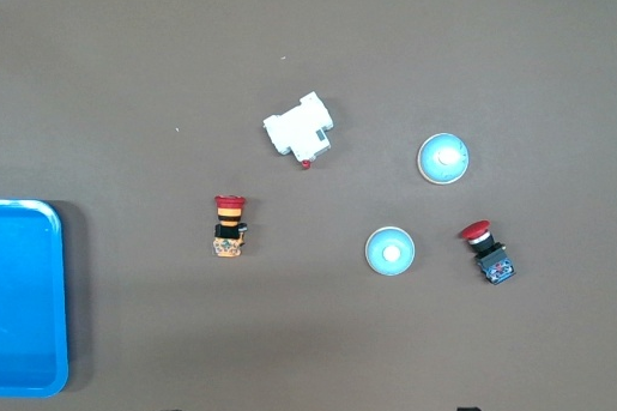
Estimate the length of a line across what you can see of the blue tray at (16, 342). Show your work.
Real span ≈ 26.0 cm
Edges: (16, 200), (16, 396)
Apparent span = 396 - 200 = 196 px
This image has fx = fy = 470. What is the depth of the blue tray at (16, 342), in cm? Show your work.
Depth = focal length * real span / apparent span = 470 * 26.0 / 196 = 62.3 cm
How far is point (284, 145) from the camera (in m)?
0.57
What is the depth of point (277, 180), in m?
0.61
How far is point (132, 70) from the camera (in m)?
0.60
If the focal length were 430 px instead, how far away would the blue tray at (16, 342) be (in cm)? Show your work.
Depth = focal length * real span / apparent span = 430 * 26.0 / 196 = 57.0 cm
